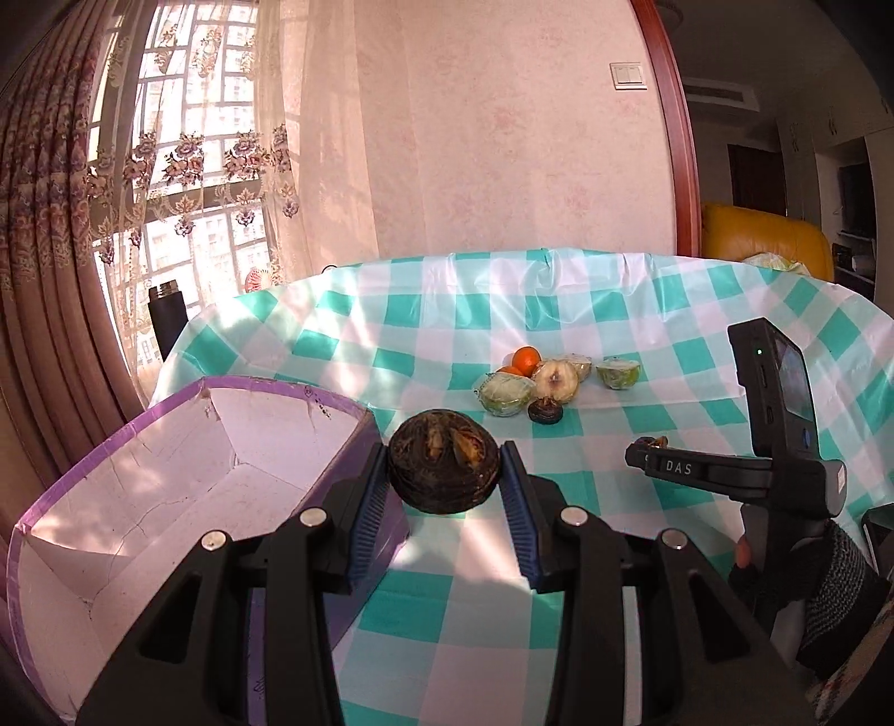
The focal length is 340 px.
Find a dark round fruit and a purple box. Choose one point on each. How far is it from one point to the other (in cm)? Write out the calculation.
Dark round fruit: at (443, 467), depth ≈ 10.2 cm
Purple box: at (184, 502), depth ≈ 27.6 cm
Gap in the image plane ≈ 31.3 cm
Depth gap = 27.6 - 10.2 = 17.4 cm
Distance = sqrt(gap in the image plane^2 + depth gap^2) = sqrt(31.3^2 + 17.4^2) = 35.8 cm
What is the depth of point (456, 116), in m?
0.862
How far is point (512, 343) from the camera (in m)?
0.516
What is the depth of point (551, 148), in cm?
76.9
